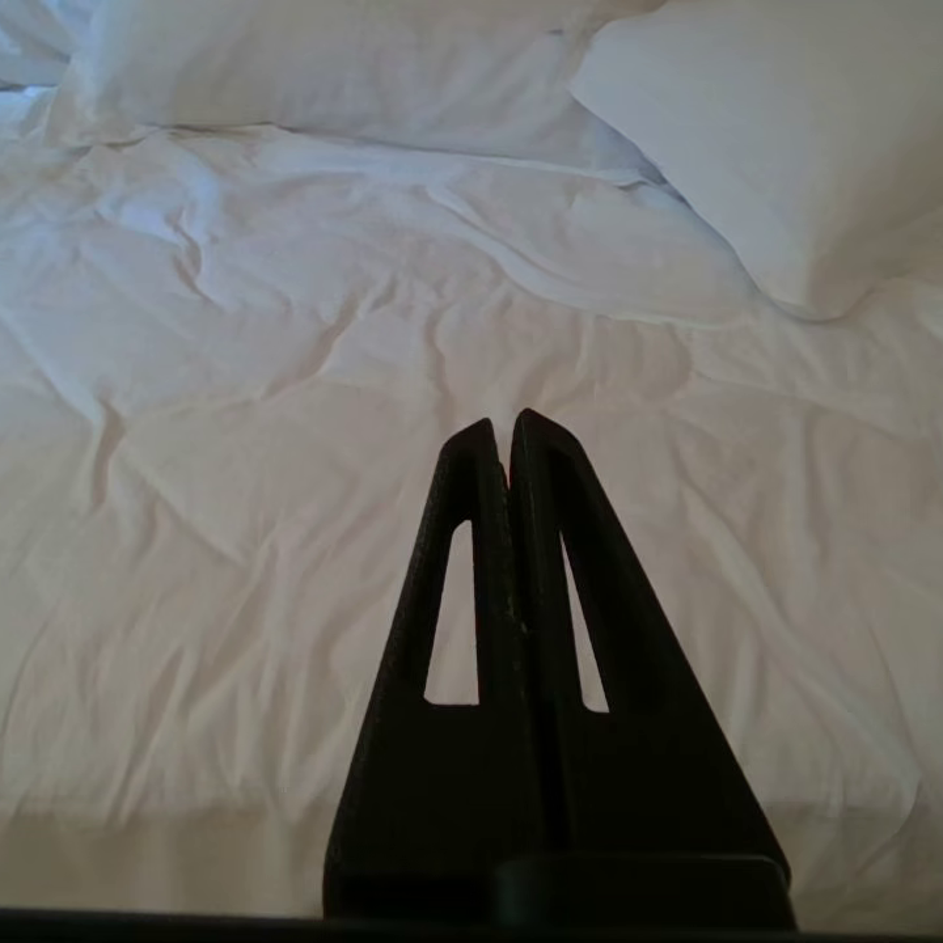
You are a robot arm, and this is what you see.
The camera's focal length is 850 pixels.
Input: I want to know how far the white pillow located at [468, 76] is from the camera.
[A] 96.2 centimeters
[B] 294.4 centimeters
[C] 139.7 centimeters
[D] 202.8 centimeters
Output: A
